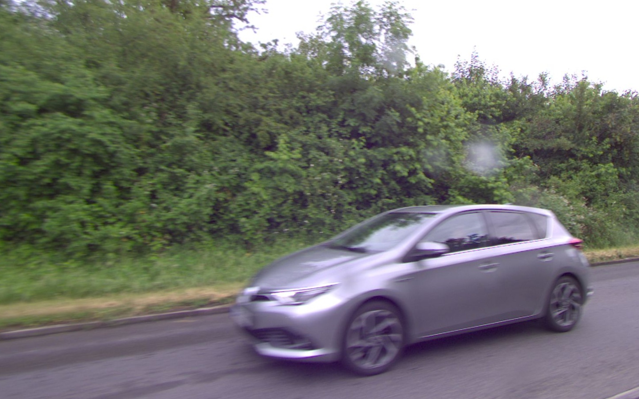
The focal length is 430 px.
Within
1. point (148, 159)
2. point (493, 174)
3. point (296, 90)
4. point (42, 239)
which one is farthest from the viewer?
point (296, 90)

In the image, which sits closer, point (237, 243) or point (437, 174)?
point (237, 243)

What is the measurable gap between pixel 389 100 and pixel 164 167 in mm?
7543

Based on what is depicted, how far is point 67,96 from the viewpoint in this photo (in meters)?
9.03

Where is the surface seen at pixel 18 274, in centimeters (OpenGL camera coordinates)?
(-490, -118, -759)

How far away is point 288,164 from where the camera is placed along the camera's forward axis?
10.6m

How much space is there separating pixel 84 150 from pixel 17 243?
82.3 inches

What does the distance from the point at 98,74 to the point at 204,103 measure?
7.66 ft

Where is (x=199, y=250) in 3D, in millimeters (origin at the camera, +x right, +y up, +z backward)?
(-2538, -1038, -9575)

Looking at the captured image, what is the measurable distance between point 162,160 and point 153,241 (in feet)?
6.62

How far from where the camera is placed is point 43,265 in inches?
323

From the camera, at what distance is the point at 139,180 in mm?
9390

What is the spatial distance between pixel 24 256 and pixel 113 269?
6.46 ft

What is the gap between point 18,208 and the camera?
874 centimetres

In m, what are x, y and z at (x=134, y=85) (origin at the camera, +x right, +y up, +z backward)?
(-4.16, 2.50, -10.15)

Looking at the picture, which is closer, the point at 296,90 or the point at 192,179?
the point at 192,179

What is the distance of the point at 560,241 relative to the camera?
16.0 feet

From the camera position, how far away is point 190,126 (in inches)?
382

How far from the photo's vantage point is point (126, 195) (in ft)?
31.7

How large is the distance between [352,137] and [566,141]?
33.1ft

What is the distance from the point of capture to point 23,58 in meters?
9.69

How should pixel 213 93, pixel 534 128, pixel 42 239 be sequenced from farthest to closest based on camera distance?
pixel 534 128
pixel 213 93
pixel 42 239

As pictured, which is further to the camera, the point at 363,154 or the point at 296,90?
the point at 296,90
